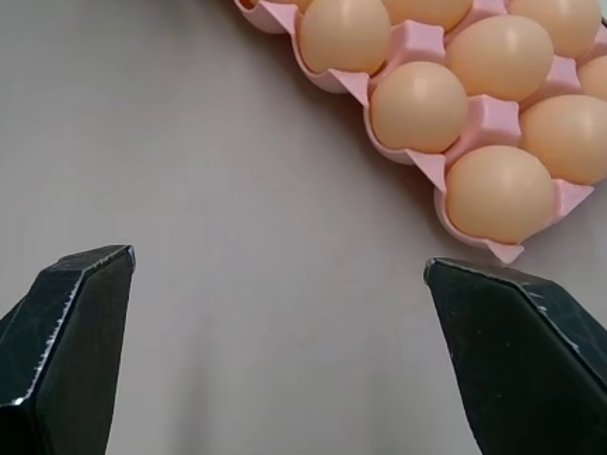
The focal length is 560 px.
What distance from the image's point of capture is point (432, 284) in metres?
0.11

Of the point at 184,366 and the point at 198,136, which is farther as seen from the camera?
the point at 198,136

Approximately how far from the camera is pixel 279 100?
0.25 m

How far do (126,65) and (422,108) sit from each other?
0.13 metres

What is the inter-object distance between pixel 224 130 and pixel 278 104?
1.18 inches

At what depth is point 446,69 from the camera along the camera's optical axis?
223 mm

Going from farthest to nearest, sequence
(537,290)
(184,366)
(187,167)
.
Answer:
(187,167)
(184,366)
(537,290)

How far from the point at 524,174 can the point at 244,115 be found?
0.12m

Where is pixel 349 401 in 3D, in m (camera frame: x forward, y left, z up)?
(0.191, -0.015, -0.059)

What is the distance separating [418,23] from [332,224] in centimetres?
9.5

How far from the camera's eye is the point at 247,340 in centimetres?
19.6

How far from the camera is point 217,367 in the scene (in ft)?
0.62

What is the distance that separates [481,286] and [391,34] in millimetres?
184

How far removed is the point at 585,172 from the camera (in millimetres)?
230

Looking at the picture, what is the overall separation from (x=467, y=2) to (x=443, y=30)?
0.60 inches

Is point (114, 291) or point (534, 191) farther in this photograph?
point (534, 191)

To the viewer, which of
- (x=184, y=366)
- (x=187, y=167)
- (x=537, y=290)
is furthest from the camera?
(x=187, y=167)

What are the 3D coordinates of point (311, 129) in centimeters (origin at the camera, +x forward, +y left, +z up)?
(25.0, -0.3, 4.4)

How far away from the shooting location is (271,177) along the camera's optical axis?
9.16 inches

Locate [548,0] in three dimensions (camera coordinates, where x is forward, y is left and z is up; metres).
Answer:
(0.257, -0.108, 0.100)

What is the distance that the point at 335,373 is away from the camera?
0.643 feet

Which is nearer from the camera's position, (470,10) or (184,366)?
(184,366)

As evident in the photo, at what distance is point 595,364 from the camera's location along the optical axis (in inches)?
2.62
